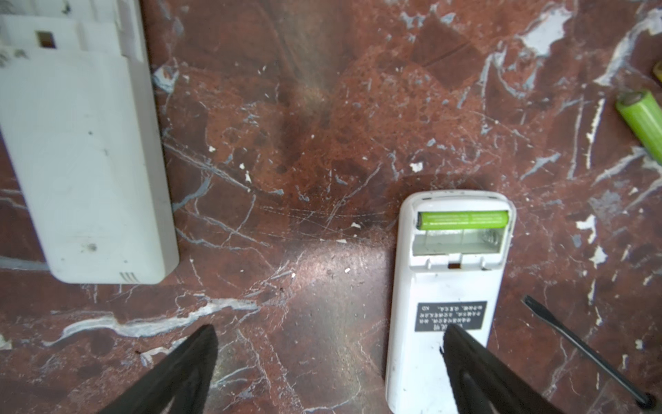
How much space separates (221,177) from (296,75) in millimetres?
58

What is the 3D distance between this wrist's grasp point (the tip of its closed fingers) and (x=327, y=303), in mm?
45

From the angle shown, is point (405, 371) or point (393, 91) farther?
point (405, 371)

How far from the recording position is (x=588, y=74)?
112 mm

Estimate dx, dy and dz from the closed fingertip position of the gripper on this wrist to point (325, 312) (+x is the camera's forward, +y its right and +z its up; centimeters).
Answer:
(4.6, -0.2, -0.9)

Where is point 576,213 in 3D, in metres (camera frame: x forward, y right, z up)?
(0.131, 0.139, -0.004)

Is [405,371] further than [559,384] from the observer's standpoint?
No

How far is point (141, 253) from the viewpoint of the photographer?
0.108 m

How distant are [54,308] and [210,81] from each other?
0.492ft

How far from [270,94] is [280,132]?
0.63 inches

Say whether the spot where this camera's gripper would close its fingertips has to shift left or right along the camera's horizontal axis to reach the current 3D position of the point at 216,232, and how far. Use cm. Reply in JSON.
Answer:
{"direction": "left", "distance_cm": 6.0}

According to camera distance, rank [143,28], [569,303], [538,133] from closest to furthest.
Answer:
[143,28] → [538,133] → [569,303]

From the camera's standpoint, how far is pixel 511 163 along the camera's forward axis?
0.122 meters

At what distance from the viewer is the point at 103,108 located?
90 mm

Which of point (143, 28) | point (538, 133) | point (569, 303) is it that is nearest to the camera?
point (143, 28)

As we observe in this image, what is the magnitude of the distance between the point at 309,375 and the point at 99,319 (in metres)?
0.129

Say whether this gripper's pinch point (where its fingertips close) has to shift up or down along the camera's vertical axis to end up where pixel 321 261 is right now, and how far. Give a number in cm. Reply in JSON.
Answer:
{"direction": "up", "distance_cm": 2.2}

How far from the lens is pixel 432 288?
120mm

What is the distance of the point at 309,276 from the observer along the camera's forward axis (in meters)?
0.133

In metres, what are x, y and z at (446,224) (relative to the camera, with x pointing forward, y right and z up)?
(0.112, 0.056, -0.008)

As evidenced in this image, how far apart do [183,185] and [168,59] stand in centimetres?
5.3

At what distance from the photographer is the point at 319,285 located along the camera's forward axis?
13.5 centimetres

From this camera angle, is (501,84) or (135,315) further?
(135,315)

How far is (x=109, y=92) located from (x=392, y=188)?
0.415 feet

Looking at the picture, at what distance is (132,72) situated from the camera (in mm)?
92

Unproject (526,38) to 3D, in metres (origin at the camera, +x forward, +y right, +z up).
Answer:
(0.106, 0.090, 0.072)

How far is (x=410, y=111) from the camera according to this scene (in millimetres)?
112
